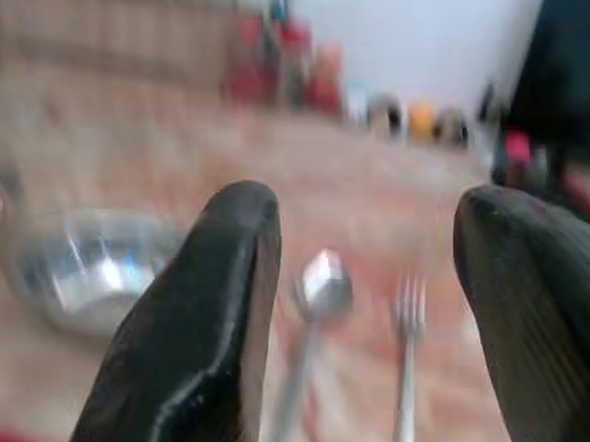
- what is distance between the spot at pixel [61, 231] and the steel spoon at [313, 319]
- My estimate is 16.6cm.
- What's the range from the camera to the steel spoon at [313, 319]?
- 35.5cm, roughly.
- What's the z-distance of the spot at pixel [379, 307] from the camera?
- Close to 38.3cm.
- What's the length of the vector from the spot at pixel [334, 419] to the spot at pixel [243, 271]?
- Roughly 22.9cm in a straight line.
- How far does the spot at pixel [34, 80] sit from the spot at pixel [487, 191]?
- About 97.1cm, straight-line.
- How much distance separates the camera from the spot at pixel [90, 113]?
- Roughly 78.6cm from the viewpoint.
